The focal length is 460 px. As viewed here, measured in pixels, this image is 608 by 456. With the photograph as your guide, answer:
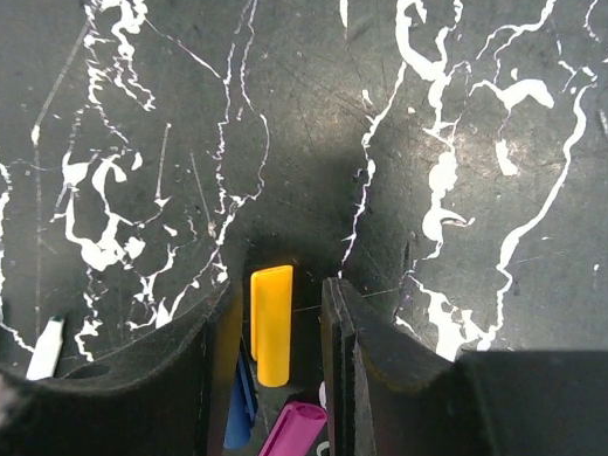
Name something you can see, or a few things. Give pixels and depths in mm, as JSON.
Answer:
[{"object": "yellow cap", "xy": [271, 322], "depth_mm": 153}, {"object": "blue cap", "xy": [241, 399], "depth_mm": 162}]

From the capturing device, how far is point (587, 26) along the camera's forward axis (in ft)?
0.445

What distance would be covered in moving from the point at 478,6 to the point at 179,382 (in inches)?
5.30

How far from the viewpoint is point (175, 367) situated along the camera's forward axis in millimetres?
75

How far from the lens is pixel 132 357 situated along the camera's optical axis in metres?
0.081

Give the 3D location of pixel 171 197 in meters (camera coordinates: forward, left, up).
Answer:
(0.161, 0.046, 0.011)

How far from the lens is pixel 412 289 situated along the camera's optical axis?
0.506 feet

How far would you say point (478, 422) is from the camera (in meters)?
0.035

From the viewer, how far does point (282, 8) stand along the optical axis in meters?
0.147

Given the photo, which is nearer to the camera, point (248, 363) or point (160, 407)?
point (160, 407)

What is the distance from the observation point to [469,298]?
0.499ft

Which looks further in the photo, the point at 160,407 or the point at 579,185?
the point at 579,185

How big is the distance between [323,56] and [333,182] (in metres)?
0.040

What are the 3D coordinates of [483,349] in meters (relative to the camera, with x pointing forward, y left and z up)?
(0.154, -0.061, -0.041)

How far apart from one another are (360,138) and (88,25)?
10.0 centimetres

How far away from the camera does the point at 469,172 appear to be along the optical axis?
146 millimetres

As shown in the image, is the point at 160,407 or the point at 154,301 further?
the point at 154,301

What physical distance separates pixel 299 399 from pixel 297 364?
14mm
